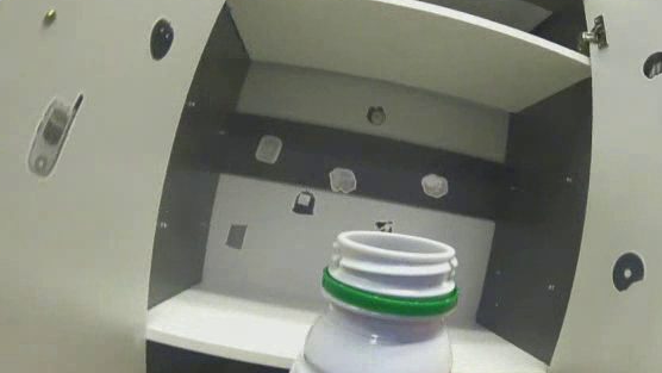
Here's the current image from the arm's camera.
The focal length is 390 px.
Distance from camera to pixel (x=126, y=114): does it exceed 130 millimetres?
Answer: yes
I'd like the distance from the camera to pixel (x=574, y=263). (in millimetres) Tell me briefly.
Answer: Pixel (x=574, y=263) lies at roughly 373 millimetres from the camera.
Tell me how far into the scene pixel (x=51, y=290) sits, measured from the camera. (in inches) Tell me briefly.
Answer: Measured from the camera, pixel (x=51, y=290) is 7.3 inches away.
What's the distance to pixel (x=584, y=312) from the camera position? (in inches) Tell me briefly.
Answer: Seen from the camera, pixel (x=584, y=312) lies at a depth of 12.7 inches.
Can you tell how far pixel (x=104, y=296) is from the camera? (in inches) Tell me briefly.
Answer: From the viewpoint of this photo, pixel (x=104, y=296) is 10.0 inches away.
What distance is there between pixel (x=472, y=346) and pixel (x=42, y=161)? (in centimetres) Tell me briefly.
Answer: Pixel (x=472, y=346) and pixel (x=42, y=161) sit about 52.0 centimetres from each other.
